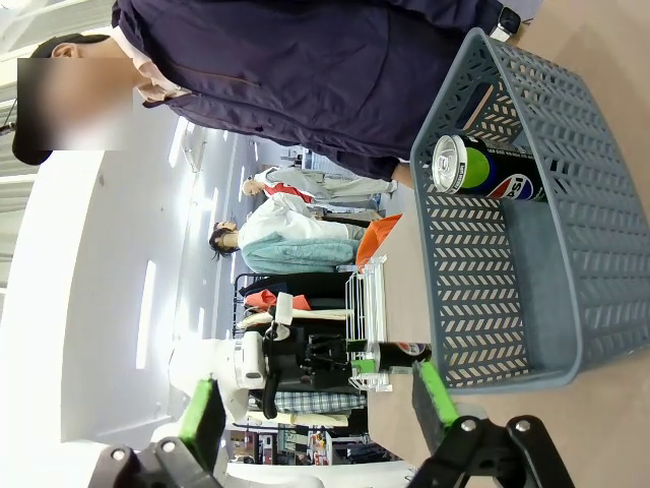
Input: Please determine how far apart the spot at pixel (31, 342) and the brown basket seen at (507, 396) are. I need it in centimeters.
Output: brown basket not found
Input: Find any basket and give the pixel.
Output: (569, 218)
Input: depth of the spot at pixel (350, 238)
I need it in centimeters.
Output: about 210.8 cm
